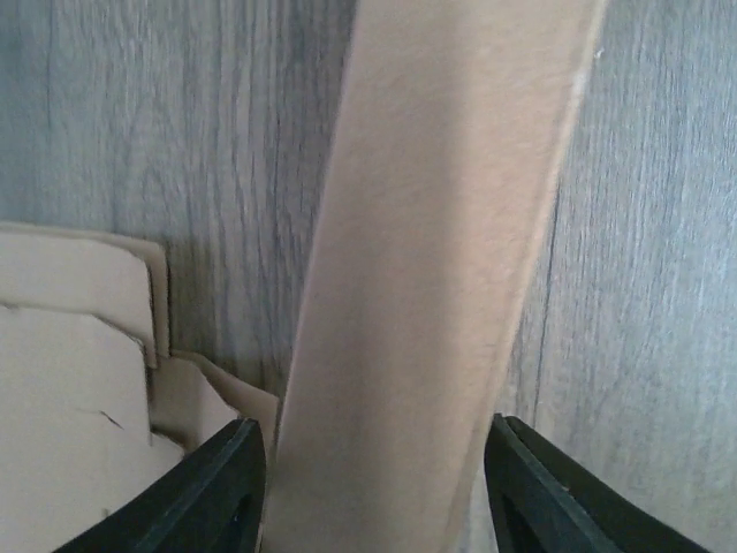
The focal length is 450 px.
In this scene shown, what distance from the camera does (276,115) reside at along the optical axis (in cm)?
20.9

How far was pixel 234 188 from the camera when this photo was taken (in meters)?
0.220

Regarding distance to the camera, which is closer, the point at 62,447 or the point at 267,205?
the point at 267,205

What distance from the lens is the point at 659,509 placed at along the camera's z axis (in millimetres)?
186

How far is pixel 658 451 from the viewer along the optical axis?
0.601ft

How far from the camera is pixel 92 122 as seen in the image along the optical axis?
9.38 inches

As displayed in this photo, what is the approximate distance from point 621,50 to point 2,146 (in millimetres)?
320

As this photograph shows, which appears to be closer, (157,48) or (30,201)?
(157,48)

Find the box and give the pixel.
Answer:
(426, 288)

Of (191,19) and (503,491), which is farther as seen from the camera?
(191,19)

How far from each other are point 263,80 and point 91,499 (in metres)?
0.261

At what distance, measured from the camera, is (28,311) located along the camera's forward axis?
258 mm

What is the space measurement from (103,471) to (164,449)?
5.7 cm

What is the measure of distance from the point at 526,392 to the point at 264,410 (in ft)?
0.380

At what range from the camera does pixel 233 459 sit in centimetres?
7.5

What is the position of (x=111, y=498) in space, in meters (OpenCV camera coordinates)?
(-0.154, 0.128, 0.263)

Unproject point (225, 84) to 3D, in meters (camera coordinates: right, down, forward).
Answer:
(-0.071, -0.093, 0.214)

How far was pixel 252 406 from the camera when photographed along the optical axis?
203 mm
